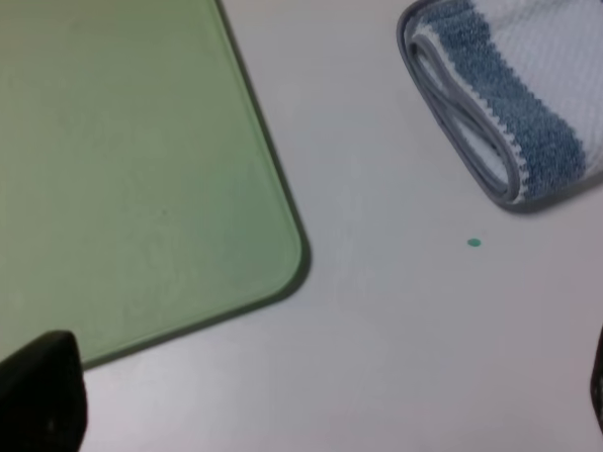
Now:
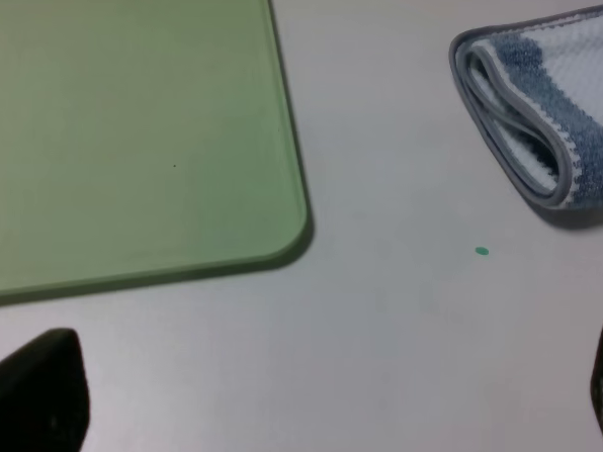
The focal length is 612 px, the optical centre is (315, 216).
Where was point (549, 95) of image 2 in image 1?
[498, 78]
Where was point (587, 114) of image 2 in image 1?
[536, 97]
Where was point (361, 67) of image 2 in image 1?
[309, 63]
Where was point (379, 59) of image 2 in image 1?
[326, 50]
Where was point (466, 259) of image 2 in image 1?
[433, 262]
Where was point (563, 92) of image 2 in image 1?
[512, 70]
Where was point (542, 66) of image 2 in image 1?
[490, 40]
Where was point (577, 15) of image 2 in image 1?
out of view
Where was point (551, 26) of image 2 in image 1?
out of view
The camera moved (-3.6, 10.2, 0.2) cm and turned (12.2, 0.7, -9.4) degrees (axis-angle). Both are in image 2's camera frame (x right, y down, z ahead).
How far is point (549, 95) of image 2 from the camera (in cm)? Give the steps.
Match in image 1: (498, 78)
Lens distortion: small
Corrected for the turn = (498, 78) rotated by (-12.2, -0.7, 9.4) degrees = (495, 240)
Shift in y = 240 − 95 = 145 px
Pixels from centre = 240 − 216 = 24 px
Depth = (focal length × move down − pixels from centre × move ahead) ÷ shift = (612 × 10.2 − 24 × 0.2) ÷ 145 = (6242.4 − 4.8) ÷ 145 = 6237.6 ÷ 145 = 43.0 cm
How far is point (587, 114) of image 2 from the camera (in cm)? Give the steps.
Match in image 1: (536, 97)
Lens distortion: small
Corrected for the turn = (536, 97) rotated by (-12.2, -0.7, 9.4) degrees = (531, 265)
Shift in y = 265 − 114 = 151 px
Pixels from centre = 265 − 216 = 49 px
Depth = (focal length × move down − pixels from centre × move ahead) ÷ shift = (612 × 10.2 − 49 × 0.2) ÷ 151 = (6242.4 − 9.8) ÷ 151 = 6232.6 ÷ 151 = 41.3 cm
